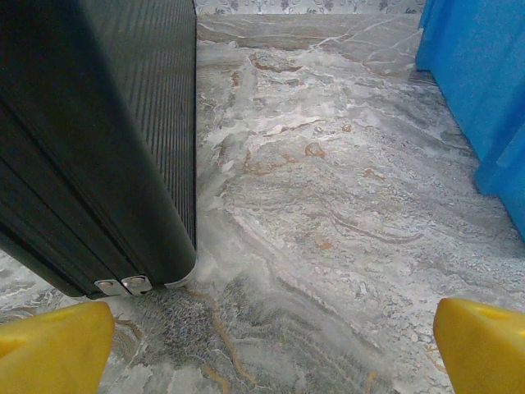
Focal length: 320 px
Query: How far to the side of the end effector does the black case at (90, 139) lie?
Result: left: 4.7 centimetres
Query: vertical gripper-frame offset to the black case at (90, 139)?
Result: up: 4.9 centimetres
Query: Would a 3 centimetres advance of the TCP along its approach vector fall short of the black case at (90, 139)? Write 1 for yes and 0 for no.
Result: 0
